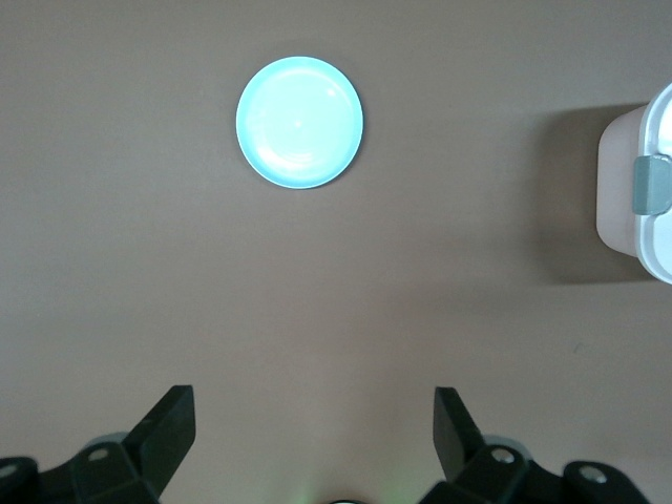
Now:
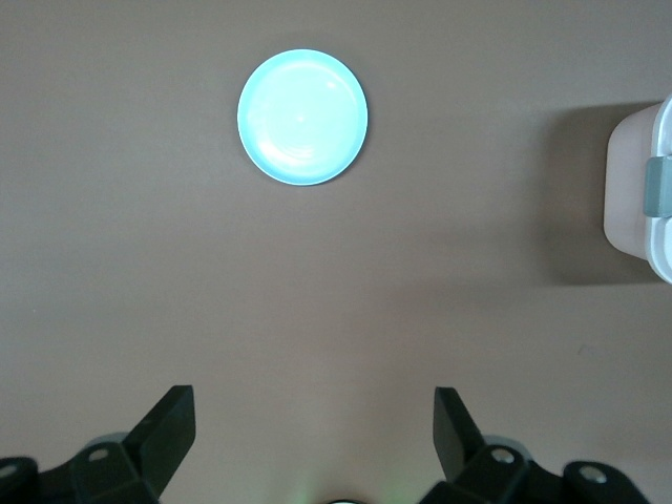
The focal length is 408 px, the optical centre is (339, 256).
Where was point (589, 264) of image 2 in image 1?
[583, 263]
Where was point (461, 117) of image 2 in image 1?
[454, 120]
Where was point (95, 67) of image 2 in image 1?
[97, 76]
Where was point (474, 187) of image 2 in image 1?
[468, 188]
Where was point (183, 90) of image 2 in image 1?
[183, 98]
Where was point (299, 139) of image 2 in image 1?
[297, 143]
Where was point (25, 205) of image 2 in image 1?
[30, 211]
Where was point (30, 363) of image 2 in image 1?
[34, 367]
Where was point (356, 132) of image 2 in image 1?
[352, 137]
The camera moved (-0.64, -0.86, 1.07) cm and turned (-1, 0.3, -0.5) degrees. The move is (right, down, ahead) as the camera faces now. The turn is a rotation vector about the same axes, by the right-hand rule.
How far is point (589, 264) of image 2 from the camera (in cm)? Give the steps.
In image 1: (583, 263)
Lens distortion: small
Corrected for the turn = (583, 263) rotated by (1, -0.3, 0.5) degrees = (580, 258)
Shift in x = 580 - 589 = -9 px, too small to triangulate
Estimated depth ≈ 60.4 cm
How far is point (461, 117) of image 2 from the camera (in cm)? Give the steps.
In image 1: (454, 120)
Lens distortion: small
Corrected for the turn = (454, 120) rotated by (1, -0.3, 0.5) degrees = (454, 113)
Shift in x = 454 - 461 = -7 px, too small to triangulate
Estimated depth ≈ 57.8 cm
